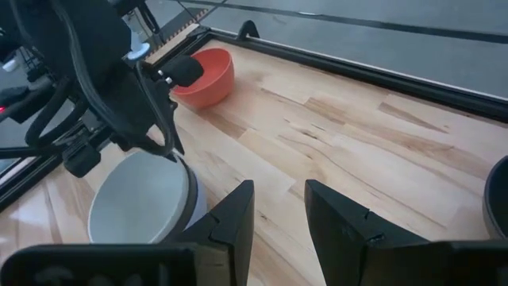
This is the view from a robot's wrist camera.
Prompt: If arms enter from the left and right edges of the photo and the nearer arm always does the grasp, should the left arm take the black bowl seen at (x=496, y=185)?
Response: No

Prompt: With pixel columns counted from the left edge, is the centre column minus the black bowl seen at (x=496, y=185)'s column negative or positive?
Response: Negative

